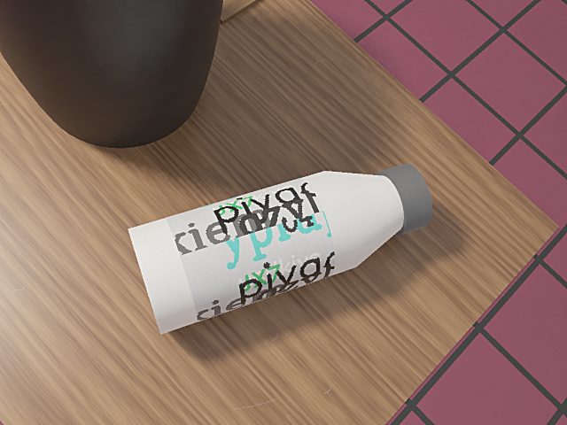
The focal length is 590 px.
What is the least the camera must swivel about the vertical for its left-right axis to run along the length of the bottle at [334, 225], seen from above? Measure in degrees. 21
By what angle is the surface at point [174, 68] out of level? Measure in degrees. 87
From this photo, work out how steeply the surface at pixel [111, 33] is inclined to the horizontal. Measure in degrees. 89
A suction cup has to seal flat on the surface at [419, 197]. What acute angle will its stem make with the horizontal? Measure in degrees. 67
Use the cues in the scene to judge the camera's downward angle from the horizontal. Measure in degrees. 67
